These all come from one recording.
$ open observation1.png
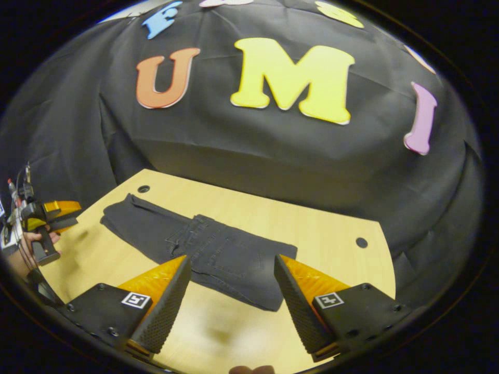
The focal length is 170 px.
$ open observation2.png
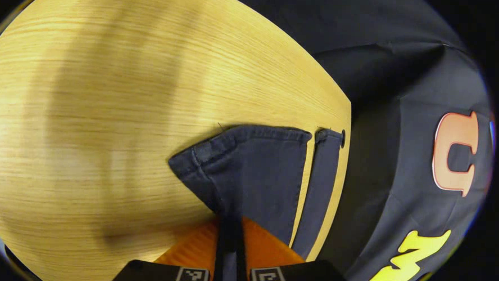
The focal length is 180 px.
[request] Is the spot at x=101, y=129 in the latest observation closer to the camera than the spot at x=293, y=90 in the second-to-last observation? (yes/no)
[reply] yes
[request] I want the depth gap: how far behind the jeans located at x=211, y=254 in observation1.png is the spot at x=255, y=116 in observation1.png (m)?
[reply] 0.12 m
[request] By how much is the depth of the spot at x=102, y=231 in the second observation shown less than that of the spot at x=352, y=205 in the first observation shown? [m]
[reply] 0.48 m
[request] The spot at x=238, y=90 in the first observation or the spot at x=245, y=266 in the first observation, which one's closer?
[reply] the spot at x=245, y=266 in the first observation
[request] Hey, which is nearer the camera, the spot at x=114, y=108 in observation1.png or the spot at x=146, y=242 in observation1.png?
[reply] the spot at x=146, y=242 in observation1.png
